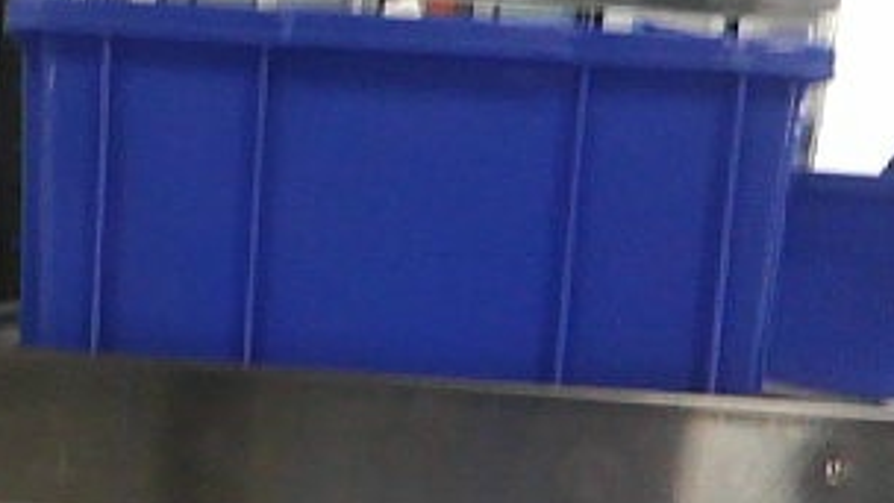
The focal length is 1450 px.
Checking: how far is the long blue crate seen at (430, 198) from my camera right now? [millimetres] About 631 mm from the camera.
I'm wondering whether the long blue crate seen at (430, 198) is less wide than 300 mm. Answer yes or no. yes
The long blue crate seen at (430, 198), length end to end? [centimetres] Around 32.9 cm, longest side.
